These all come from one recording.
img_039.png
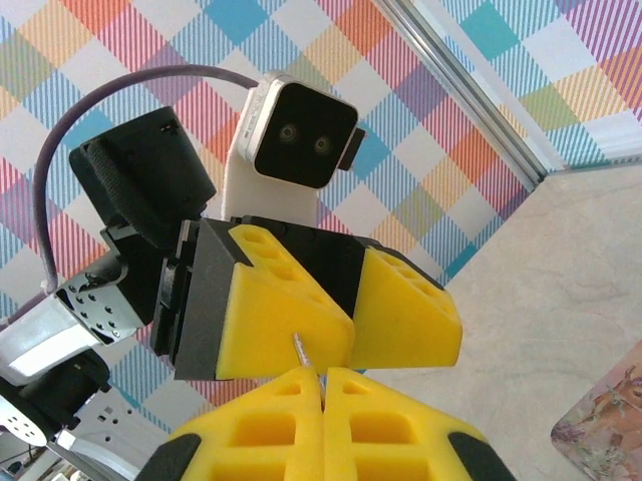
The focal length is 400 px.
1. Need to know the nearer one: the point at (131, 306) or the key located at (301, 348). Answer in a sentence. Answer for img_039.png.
In the comparison between the point at (131, 306) and the key located at (301, 348), the closer to the camera is the key located at (301, 348).
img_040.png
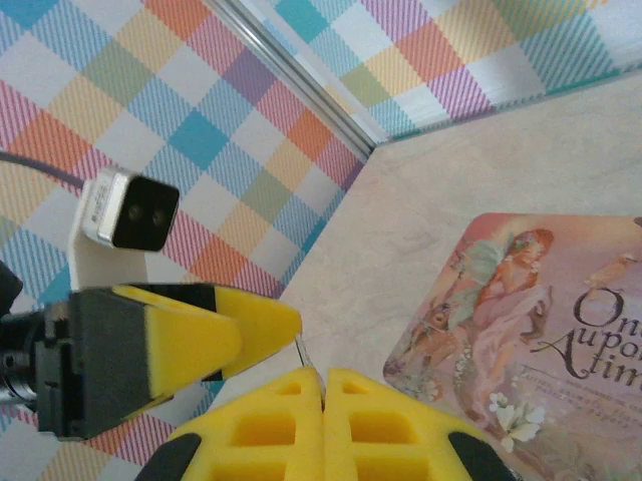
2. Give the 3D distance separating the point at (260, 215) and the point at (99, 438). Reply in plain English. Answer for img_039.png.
Straight-line distance, the point at (260, 215) to the point at (99, 438): 37 cm.
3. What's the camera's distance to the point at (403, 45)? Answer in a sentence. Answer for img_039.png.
The distance between the camera and the point at (403, 45) comes out to 79 cm.
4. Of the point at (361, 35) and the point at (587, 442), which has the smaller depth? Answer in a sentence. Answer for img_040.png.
Of the point at (361, 35) and the point at (587, 442), the camera is closer to the point at (587, 442).
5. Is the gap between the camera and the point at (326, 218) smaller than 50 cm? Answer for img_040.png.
No.
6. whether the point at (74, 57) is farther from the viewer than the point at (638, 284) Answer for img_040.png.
Yes.
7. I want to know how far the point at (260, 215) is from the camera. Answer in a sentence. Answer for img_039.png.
The depth of the point at (260, 215) is 19 cm.
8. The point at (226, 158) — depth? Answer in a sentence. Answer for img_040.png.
The point at (226, 158) appears at a camera distance of 79 cm.
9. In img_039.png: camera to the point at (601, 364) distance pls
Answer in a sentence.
The estimated depth of the point at (601, 364) from the camera is 41 cm.
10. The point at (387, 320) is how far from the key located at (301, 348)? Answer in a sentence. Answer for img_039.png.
The point at (387, 320) lies at a distance from the key located at (301, 348) of about 7 cm.
